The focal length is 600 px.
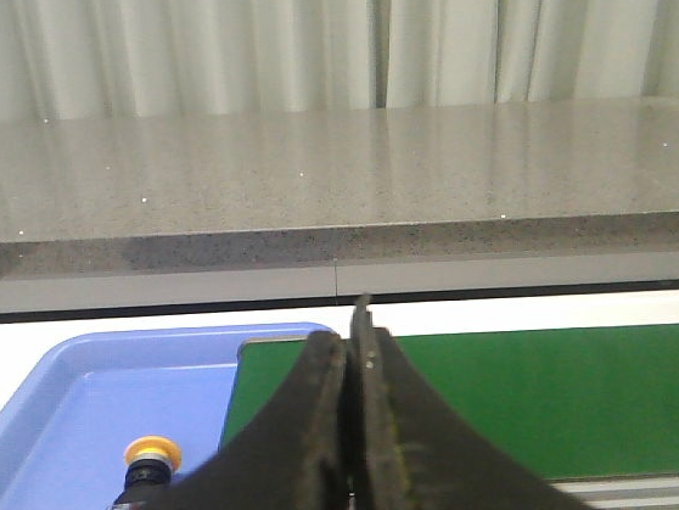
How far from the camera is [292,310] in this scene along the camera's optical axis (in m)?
0.645

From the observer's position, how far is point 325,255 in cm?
62.2

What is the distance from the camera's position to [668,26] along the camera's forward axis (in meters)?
1.051

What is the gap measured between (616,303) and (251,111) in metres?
0.754

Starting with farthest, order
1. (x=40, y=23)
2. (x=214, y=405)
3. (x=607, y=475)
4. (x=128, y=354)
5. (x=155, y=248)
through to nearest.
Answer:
1. (x=40, y=23)
2. (x=155, y=248)
3. (x=128, y=354)
4. (x=214, y=405)
5. (x=607, y=475)

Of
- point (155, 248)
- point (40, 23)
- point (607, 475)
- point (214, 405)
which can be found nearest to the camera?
point (607, 475)

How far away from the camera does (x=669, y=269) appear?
63.7 cm

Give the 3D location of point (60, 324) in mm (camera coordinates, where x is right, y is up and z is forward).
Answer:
(-290, -72, 635)

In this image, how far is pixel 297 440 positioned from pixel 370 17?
108.0cm

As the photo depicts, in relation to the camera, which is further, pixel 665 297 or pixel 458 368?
pixel 665 297

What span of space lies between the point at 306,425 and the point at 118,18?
113.0 cm

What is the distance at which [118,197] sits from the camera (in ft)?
2.344

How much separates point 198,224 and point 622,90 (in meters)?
0.849

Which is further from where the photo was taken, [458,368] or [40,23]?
[40,23]

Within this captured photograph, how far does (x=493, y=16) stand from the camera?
1055mm

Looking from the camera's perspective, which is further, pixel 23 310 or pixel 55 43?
pixel 55 43

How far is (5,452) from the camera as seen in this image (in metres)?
0.437

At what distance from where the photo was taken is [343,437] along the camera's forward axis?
95 millimetres

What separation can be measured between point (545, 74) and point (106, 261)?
0.836 metres

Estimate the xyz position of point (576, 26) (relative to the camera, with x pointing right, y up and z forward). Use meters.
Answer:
(0.418, 0.404, 1.049)

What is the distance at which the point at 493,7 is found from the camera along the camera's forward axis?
3.441ft

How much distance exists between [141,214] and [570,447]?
1.599 ft

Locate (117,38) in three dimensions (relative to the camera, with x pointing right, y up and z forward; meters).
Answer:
(-0.394, 0.385, 1.065)
